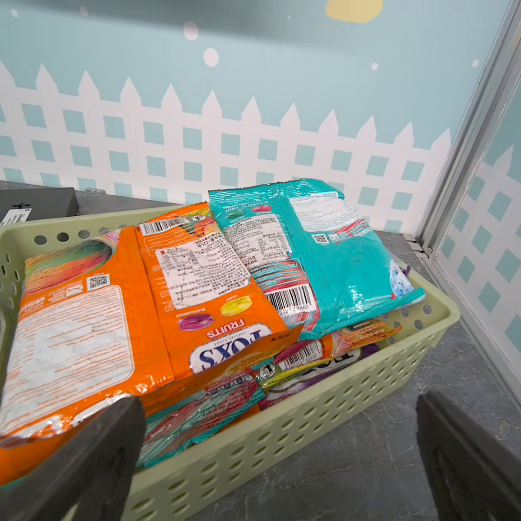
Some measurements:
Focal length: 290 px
you're the gripper. is the orange fruit-printed candy bag @ 217,313 less than 10 cm from your fingertips? Answer yes or no.
yes
How much left-right adjustment before the fingers are lined up with the teal bag @ 315,257?
right 2.6 cm
What is the depth gap between the gripper fingertips and the teal bag @ 315,257, along the approach direction only?
approximately 13.4 cm
